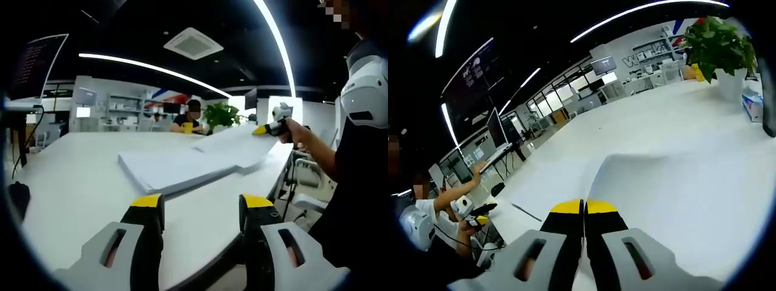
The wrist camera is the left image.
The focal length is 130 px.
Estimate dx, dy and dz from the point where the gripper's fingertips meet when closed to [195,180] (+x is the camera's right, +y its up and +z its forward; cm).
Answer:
(-0.5, -1.8, 9.8)

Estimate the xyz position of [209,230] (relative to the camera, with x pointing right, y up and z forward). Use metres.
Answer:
(0.011, -0.099, 0.118)

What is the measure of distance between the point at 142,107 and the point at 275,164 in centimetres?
536.9

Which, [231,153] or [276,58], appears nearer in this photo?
[231,153]

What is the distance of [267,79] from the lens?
393.3cm

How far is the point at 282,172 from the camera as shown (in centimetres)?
36.2

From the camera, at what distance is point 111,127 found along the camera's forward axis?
88.43 inches

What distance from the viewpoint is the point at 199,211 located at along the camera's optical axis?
15.5cm

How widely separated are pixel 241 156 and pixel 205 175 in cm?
18.3

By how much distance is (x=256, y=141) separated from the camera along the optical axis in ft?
1.35

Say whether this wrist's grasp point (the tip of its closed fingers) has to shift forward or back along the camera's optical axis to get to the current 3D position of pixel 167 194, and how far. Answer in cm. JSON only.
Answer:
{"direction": "forward", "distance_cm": 6.4}

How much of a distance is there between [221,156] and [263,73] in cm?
440.5

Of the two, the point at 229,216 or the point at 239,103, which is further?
the point at 239,103

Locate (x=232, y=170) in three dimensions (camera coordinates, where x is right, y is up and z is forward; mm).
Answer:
(87, -75, 328)

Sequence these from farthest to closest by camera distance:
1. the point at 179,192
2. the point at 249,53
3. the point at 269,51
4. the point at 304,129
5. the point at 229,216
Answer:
1. the point at 249,53
2. the point at 269,51
3. the point at 304,129
4. the point at 179,192
5. the point at 229,216

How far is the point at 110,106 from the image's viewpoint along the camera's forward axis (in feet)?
12.74

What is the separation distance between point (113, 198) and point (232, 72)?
15.165 feet

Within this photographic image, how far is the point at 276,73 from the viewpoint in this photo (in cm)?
326.6

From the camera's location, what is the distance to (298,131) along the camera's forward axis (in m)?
0.35

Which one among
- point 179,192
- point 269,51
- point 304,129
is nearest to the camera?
point 179,192

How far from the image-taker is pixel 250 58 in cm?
274.2

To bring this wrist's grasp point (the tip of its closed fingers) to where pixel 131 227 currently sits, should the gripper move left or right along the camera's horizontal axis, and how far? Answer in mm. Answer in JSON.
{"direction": "left", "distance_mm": 39}

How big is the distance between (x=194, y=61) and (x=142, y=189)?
158.73 inches

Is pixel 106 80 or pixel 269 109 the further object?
pixel 269 109

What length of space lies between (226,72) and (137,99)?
3725 millimetres

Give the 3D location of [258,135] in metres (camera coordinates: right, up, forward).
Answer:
(0.205, 0.023, 0.421)

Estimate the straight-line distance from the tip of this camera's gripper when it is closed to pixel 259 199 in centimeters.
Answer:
6.2
